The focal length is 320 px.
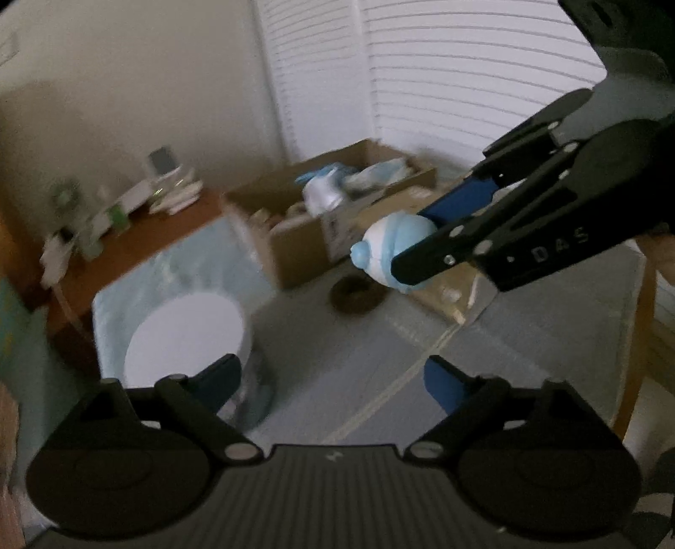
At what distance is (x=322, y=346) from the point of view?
0.846 feet

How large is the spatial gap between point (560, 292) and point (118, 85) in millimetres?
1043

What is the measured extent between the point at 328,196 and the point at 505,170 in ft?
0.592

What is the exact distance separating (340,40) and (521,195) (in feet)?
2.179

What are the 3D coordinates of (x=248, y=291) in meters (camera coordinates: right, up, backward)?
(-0.093, -0.018, -0.322)

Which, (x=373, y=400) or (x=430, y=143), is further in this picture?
(x=430, y=143)

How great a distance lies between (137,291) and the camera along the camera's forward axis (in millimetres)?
350

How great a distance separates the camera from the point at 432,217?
0.582ft

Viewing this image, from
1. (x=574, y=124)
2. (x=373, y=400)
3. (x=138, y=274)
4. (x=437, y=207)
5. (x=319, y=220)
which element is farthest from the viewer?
(x=138, y=274)

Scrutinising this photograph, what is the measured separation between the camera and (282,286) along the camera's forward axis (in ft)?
0.997

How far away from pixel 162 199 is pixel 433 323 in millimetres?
686

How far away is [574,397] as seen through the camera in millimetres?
65

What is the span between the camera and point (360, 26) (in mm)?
453

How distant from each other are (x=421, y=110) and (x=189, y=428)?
1.843 feet

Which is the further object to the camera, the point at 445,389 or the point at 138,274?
the point at 138,274

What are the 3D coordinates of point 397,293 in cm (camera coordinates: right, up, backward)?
(5.6, -1.7, -28.8)

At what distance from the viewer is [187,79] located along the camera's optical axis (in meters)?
0.720

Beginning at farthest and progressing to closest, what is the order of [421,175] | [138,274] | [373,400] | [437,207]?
[138,274]
[421,175]
[373,400]
[437,207]

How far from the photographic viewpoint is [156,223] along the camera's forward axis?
629mm

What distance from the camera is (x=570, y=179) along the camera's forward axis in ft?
0.266

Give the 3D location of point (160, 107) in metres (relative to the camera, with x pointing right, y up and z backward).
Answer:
(-0.507, 0.486, -0.712)

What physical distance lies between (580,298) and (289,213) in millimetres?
354
